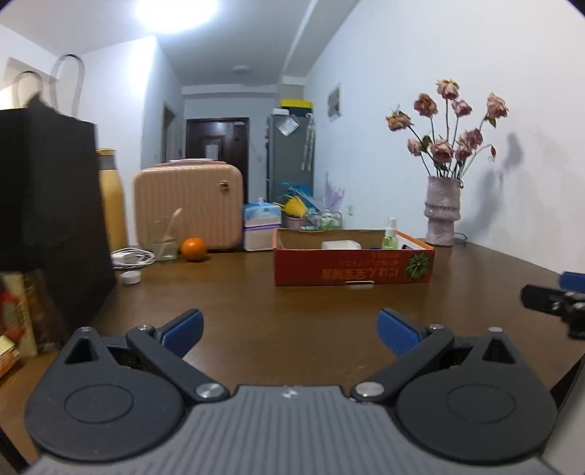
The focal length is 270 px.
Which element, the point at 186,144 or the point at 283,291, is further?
the point at 186,144

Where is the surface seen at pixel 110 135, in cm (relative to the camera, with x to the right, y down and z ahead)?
(-196.6, -118.1, 231.3)

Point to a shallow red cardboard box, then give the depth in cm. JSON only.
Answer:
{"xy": [353, 268], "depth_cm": 50.4}

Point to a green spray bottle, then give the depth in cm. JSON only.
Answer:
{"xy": [389, 235], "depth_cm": 52.9}

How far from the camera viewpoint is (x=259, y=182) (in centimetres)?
487.6

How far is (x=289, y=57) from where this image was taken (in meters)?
2.972

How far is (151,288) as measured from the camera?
18.53 inches

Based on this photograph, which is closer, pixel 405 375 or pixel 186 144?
pixel 405 375

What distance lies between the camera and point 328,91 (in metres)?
2.564

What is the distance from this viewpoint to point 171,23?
1.971 meters

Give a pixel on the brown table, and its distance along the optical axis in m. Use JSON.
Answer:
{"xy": [255, 303], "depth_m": 0.432}

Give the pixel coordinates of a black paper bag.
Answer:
(48,204)

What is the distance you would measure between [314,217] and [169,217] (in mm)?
1895

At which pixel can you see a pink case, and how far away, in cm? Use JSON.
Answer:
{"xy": [188, 206], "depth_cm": 67.8}

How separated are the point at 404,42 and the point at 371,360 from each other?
1.678 meters

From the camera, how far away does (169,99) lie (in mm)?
3297

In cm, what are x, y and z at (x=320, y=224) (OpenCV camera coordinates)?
(24.3, -16.3, 233.4)

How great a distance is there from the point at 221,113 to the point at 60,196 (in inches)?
192.73

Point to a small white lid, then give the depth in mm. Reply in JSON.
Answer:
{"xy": [130, 277], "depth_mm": 479}

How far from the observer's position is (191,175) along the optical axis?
0.665 meters

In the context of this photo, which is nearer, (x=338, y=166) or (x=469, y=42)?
(x=469, y=42)

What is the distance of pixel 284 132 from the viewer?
3.158 metres

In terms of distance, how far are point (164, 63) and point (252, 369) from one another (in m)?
3.913
